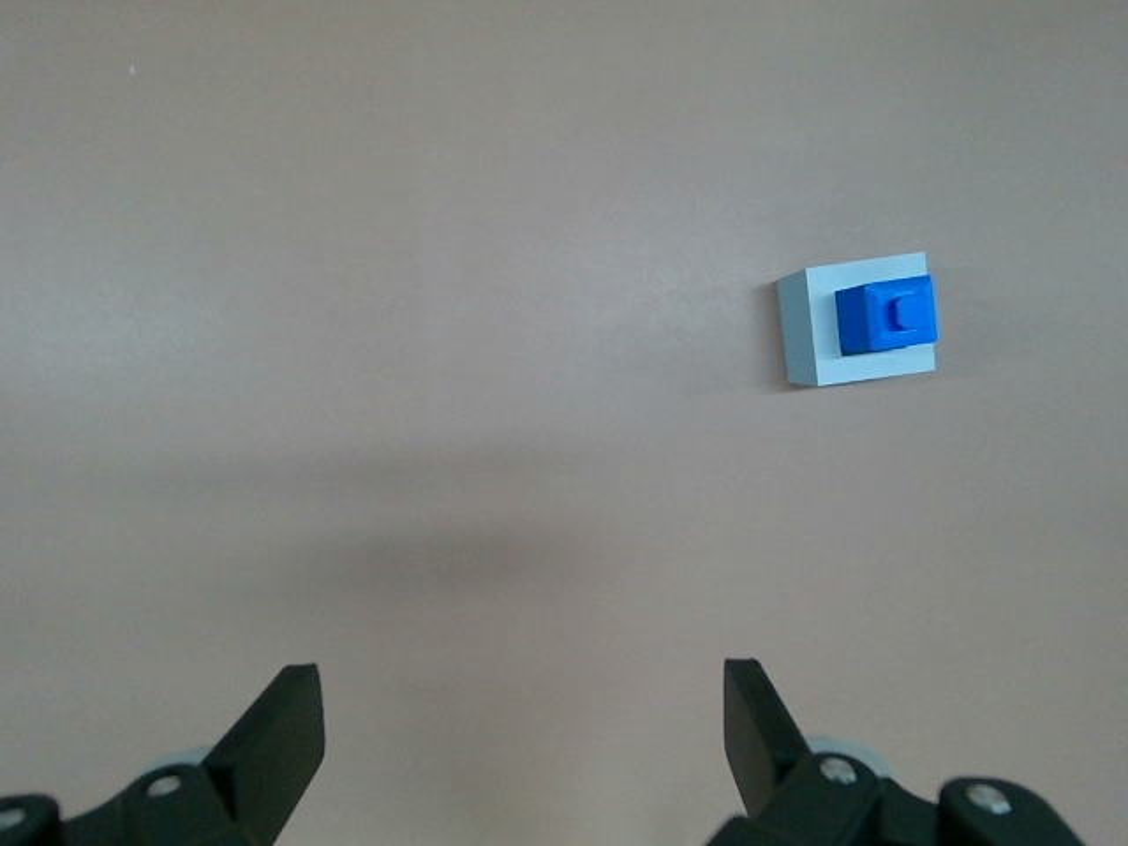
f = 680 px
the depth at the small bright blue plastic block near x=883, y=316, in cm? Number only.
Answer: 45.7
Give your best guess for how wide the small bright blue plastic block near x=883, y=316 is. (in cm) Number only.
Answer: 4.4
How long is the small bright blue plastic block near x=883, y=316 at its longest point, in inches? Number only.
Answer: 2.7
